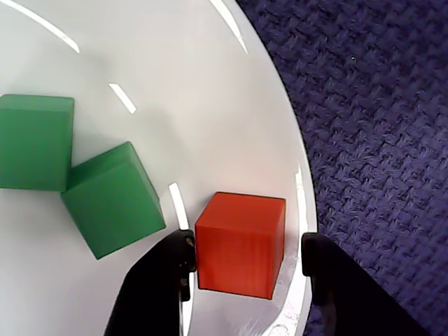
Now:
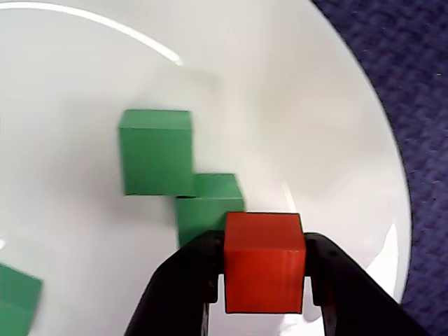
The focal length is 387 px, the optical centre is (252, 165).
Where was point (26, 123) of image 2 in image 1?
out of view
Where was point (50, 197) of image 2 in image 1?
out of view
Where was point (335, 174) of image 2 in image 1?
[251, 164]
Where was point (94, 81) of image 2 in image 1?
out of view
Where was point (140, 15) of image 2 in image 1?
out of view
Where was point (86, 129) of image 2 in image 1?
out of view
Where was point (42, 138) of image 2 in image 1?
out of view
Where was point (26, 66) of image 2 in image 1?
out of view
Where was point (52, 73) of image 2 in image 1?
out of view
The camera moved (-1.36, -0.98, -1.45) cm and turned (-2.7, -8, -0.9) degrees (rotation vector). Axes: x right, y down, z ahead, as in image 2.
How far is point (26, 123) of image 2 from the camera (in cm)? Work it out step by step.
Same point in image 1: out of view, so can't triangulate
Depth ≈ 11.1 cm
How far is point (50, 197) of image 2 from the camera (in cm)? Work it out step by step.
Same point in image 1: out of view, so can't triangulate
Depth ≈ 12.5 cm
